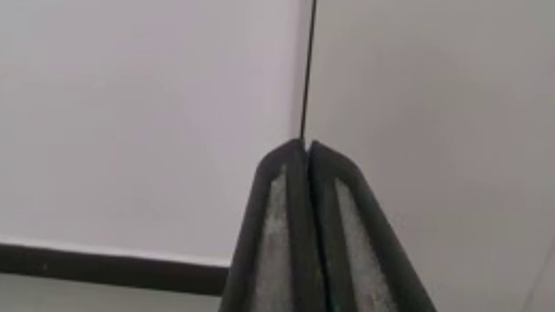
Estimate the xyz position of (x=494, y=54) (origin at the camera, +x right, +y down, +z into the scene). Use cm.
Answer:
(15.3, -7.2, 51.4)

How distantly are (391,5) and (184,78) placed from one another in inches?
16.59

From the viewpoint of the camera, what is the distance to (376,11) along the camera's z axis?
1.626ft

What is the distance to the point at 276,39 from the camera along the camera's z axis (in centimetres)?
82.1

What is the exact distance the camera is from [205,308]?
1.047 metres

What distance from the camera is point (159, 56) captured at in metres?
0.850

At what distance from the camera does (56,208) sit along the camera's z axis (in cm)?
103.0

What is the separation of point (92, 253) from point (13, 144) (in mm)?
221

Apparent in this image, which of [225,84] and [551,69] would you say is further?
[225,84]

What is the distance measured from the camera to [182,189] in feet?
3.235

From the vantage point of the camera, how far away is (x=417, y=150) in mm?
573

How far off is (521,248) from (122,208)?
586 millimetres

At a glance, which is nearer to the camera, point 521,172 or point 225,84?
point 521,172

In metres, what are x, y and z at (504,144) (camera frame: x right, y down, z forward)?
(0.178, -0.009, 0.565)

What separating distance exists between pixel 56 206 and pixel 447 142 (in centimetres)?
65.7

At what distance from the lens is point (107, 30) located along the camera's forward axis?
2.737 ft

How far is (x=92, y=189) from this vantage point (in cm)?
99.9

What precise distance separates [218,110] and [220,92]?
2.7 cm

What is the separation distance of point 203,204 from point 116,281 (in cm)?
22.4

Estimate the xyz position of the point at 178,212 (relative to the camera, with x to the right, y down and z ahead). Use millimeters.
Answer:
(-146, 83, 1018)
